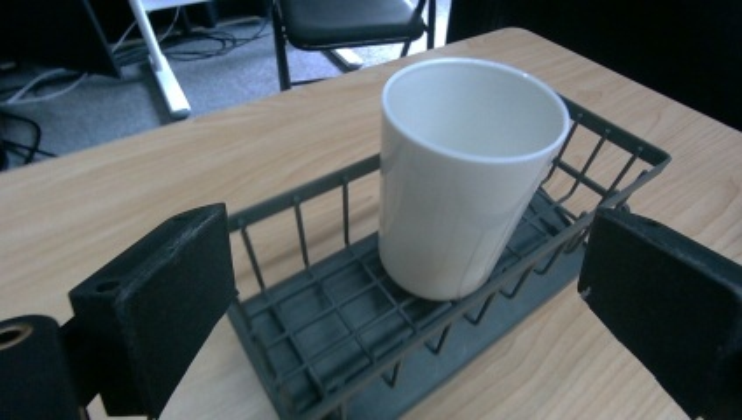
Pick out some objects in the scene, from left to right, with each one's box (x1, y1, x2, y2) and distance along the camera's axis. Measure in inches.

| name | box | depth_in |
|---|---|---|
| black cable | [0, 110, 56, 168] | 49.0 |
| black cable | [116, 19, 270, 66] | 69.7 |
| dark gray wire basket | [229, 100, 670, 418] | 7.9 |
| white cup | [380, 58, 570, 301] | 7.6 |

